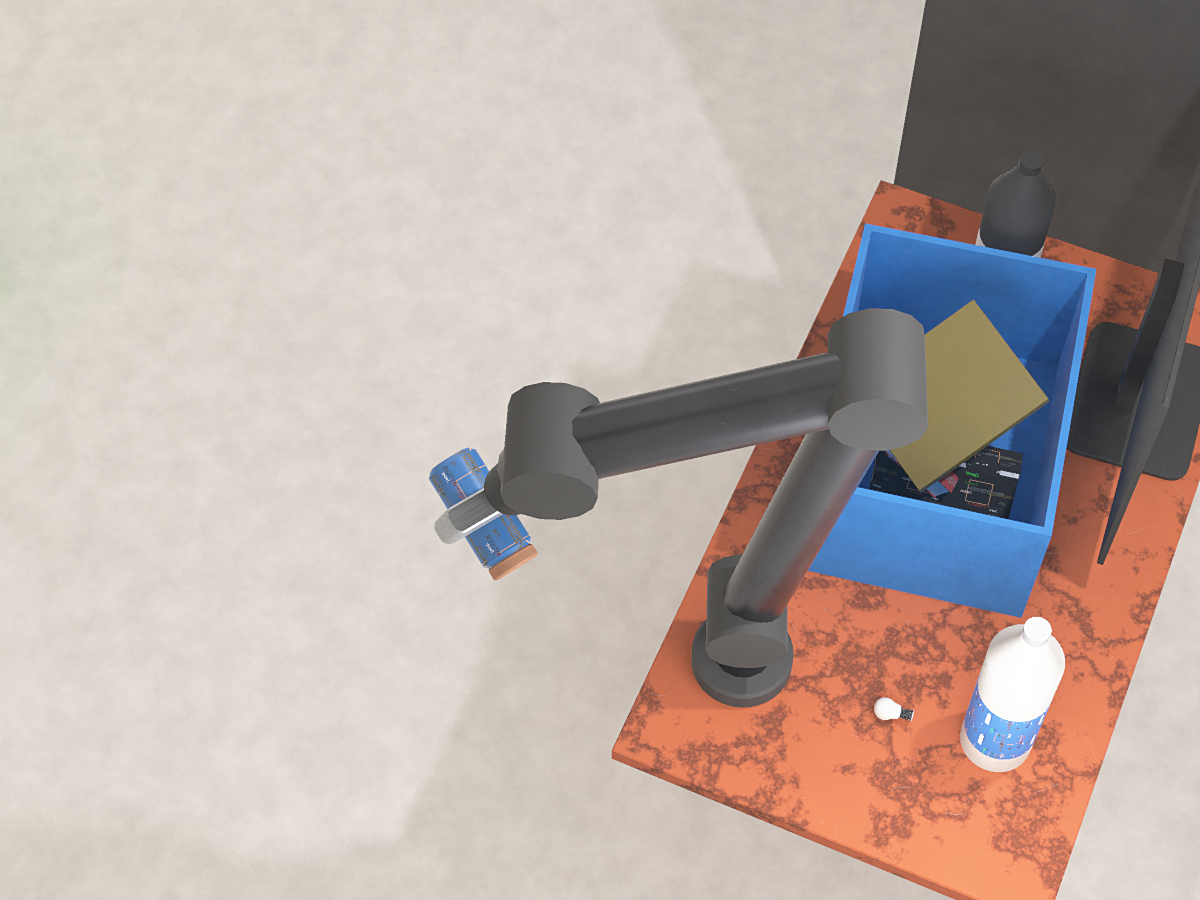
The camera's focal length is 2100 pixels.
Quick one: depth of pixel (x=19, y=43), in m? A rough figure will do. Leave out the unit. 4.4
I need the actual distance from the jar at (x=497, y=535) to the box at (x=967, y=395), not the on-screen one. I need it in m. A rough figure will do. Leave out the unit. 0.7
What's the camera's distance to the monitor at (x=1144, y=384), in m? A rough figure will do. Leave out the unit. 2.7
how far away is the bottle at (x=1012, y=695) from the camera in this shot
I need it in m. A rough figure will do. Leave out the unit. 2.4
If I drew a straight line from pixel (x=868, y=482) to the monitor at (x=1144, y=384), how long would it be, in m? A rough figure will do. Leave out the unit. 0.4
